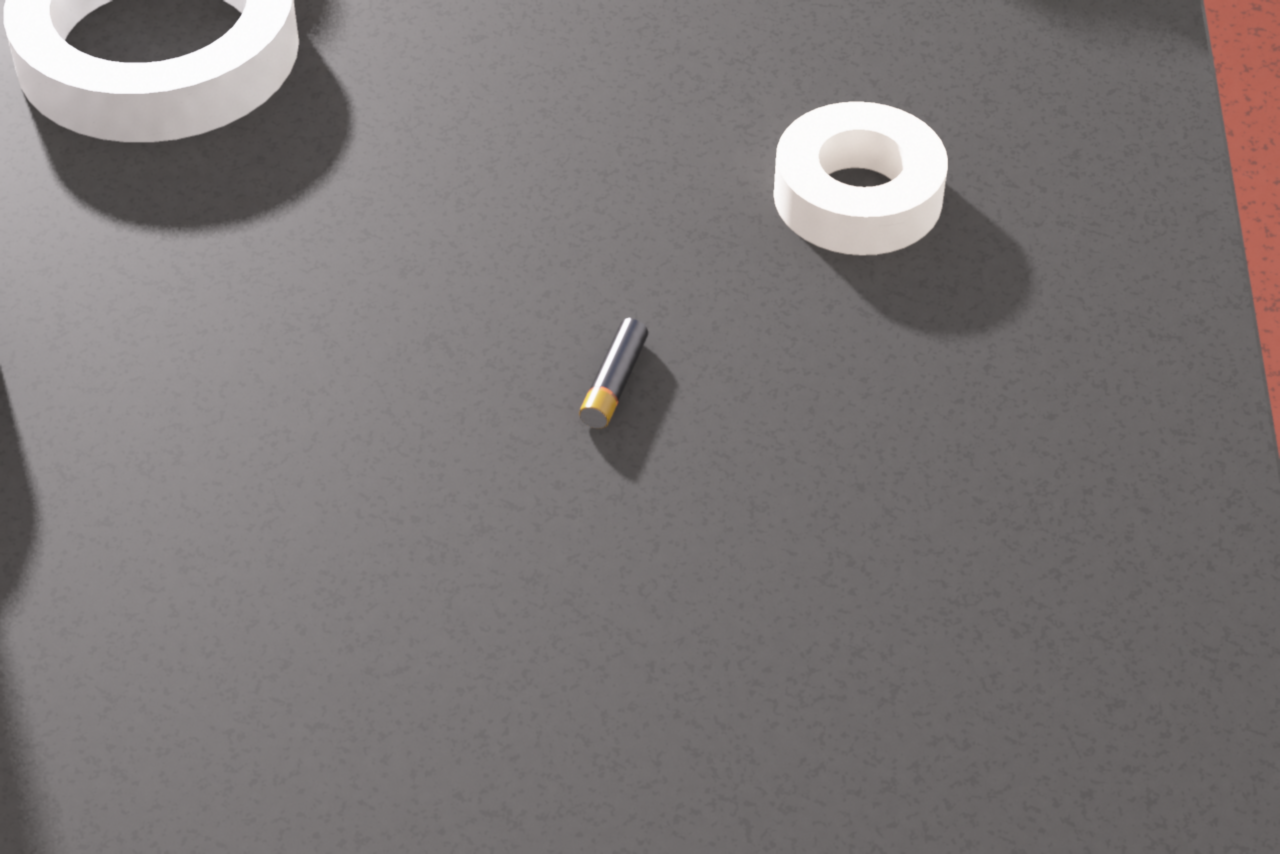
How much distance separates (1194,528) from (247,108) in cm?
38.8

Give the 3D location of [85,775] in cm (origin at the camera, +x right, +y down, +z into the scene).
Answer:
(-16.5, 10.4, 71.2)

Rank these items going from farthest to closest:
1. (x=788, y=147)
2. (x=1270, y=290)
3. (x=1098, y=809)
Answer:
(x=1270, y=290)
(x=788, y=147)
(x=1098, y=809)

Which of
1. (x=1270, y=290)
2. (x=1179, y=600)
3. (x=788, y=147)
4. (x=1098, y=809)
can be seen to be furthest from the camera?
(x=1270, y=290)

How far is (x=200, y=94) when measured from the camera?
2.925ft

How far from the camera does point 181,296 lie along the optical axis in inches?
33.32

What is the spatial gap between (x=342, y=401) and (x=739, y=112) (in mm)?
205

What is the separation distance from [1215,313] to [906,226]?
4.45 inches

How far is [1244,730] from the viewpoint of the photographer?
72.5cm

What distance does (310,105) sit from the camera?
0.916 m

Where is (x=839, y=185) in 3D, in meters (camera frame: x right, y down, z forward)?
(0.072, -0.087, 0.858)

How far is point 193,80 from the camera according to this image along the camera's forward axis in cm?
88.8

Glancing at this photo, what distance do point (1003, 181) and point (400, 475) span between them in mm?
259

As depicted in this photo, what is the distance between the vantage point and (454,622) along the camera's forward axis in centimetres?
75.1

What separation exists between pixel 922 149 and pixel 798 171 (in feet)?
0.155

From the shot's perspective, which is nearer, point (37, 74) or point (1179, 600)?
point (1179, 600)

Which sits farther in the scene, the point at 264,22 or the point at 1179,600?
the point at 264,22

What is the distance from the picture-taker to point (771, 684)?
735 mm

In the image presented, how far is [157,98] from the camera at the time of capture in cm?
88.6

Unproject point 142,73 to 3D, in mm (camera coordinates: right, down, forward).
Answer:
(-185, -132, 891)

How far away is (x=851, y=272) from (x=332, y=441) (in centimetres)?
19.7

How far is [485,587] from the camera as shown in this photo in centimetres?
76.0

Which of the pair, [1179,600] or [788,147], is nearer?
[1179,600]
